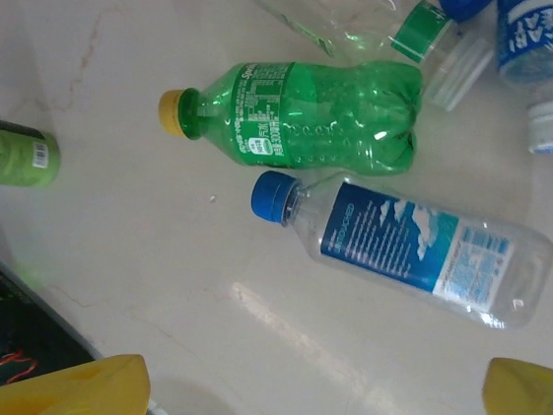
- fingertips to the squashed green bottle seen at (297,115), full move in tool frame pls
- Approximately 10 millimeters left, 37 millimeters up and 142 millimeters forward.
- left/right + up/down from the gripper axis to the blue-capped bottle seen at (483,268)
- To line the gripper up with the blue-capped bottle seen at (483,268) in its own frame, it should move 81 millimeters right and 25 millimeters down.
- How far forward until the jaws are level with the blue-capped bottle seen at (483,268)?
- Roughly 91 millimeters ahead of the tips.
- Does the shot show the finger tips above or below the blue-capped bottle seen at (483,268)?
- In the shot, the finger tips are below the blue-capped bottle seen at (483,268).
